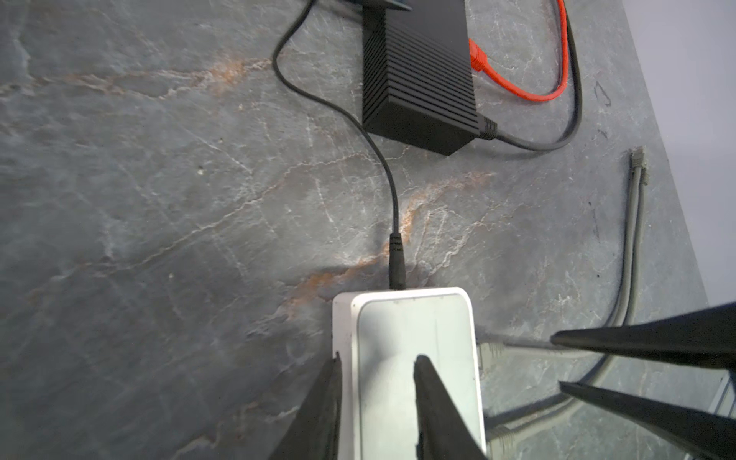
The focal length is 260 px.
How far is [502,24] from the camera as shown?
25.1cm

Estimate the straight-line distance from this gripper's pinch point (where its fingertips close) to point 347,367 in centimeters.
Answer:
1.3

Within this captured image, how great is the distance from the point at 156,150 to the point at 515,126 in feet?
0.831

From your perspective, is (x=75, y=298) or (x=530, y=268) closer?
(x=75, y=298)

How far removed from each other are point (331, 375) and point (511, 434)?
0.481 feet

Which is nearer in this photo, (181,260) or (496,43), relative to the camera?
(181,260)

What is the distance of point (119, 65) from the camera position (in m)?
0.100

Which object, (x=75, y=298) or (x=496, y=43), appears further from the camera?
(x=496, y=43)

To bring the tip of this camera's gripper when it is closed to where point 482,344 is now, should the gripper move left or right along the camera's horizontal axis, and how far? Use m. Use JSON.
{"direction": "right", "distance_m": 0.070}

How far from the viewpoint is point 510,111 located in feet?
0.753

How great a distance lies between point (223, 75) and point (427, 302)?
0.136 m

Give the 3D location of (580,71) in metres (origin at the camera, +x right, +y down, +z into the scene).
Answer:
(0.265, -0.184, 0.329)

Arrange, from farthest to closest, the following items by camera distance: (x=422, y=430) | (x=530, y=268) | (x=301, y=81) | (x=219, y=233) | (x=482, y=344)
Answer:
1. (x=530, y=268)
2. (x=482, y=344)
3. (x=301, y=81)
4. (x=219, y=233)
5. (x=422, y=430)

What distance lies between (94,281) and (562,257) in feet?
0.980

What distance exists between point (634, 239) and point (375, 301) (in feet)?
1.256

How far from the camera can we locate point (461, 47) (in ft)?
0.540

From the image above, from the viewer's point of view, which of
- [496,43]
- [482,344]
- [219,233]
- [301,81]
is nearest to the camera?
[219,233]

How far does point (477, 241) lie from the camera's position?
18.0 centimetres

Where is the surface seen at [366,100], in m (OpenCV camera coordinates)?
(-0.003, -0.067, 0.147)

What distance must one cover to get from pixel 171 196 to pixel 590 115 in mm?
423

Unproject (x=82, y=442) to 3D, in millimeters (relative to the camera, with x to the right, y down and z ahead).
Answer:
(-89, 62, 79)

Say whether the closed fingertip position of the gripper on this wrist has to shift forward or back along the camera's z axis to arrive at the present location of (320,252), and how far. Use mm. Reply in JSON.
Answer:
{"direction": "forward", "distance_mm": 31}

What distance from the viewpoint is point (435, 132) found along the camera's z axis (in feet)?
0.500

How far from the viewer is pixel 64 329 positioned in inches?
3.21

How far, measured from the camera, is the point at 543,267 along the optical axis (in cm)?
21.3

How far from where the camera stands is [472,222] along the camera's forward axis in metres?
0.181

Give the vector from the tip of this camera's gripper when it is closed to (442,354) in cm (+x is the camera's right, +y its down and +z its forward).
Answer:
(3.4, 0.5, 2.7)
